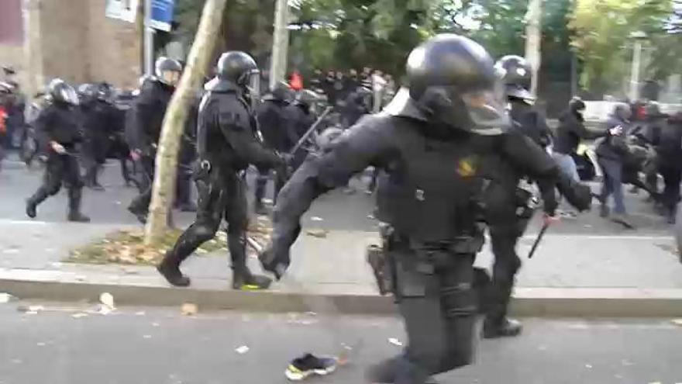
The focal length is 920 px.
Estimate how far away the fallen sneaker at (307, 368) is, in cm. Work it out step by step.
Edges: (284, 371), (337, 359)
True size parallel to the image plane ≈ 30.2 cm
Size in pixels = √((337 - 284)² + (371 - 359)²) = 54 px
Distance = focal length × true size / size in pixels = 920 × 30.2 / 54 = 514.5 cm
